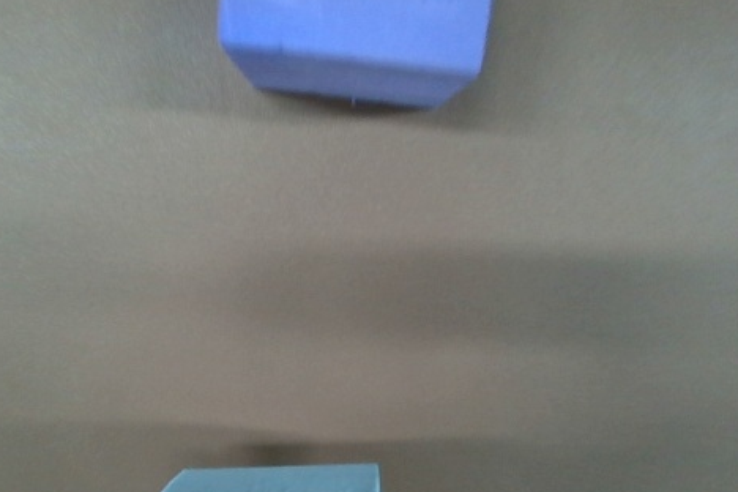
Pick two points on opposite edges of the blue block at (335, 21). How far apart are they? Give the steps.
Physical size ≈ 5.8 cm
Edges: (219, 21), (488, 21)
Size in pixels = 488 - 219 = 269 px
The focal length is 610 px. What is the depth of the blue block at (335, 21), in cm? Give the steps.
Depth = focal length · physical size / size in pixels = 610 · 5.8 / 269 = 13.2 cm
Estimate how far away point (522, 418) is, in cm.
21.3
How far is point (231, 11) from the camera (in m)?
0.131
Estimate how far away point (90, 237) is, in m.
0.202
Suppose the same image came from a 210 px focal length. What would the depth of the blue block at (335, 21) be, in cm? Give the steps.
Depth = focal length · physical size / size in pixels = 210 · 5.8 / 269 = 4.5 cm
